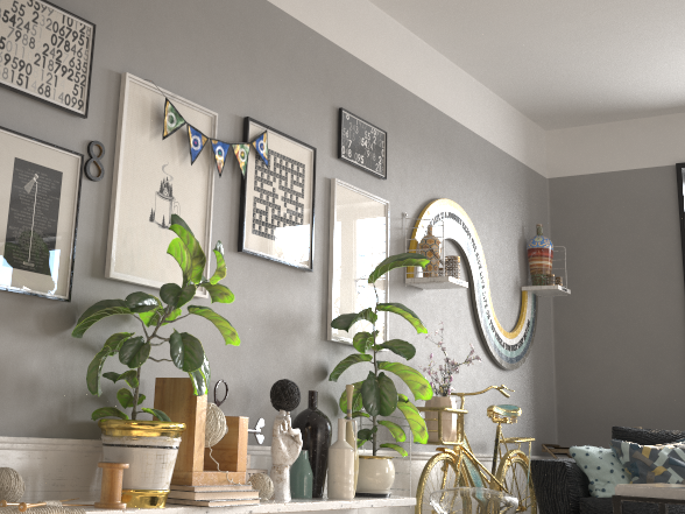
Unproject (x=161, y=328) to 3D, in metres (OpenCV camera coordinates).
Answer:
(-0.70, 0.27, 3.98)

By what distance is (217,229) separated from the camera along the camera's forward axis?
14.2 feet

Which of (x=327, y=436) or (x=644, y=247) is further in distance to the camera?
(x=644, y=247)

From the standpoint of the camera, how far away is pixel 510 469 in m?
6.88

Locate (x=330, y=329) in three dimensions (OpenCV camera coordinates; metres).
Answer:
(-0.06, 0.34, 5.02)

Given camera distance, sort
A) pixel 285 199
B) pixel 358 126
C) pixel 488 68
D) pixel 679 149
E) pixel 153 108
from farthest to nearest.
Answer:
pixel 679 149, pixel 488 68, pixel 358 126, pixel 285 199, pixel 153 108

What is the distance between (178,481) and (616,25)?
3.77 m

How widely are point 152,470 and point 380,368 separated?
1799 millimetres

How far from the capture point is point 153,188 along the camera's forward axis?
12.9 feet

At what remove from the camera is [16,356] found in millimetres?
3343

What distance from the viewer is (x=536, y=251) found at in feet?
24.0

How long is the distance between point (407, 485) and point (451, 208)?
5.49 feet

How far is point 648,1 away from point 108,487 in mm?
3950

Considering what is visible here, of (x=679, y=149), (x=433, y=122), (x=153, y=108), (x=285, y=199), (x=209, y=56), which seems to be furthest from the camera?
(x=679, y=149)

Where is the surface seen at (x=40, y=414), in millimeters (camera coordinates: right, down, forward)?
(-1003, 521, 3422)

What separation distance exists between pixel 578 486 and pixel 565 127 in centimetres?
302

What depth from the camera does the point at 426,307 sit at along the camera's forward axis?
601cm

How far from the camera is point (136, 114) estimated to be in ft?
12.7

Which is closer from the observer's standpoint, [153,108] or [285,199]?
[153,108]

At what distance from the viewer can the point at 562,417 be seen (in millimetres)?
7651

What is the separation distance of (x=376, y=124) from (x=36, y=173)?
8.45 ft

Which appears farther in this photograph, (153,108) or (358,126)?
(358,126)

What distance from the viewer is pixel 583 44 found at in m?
6.27
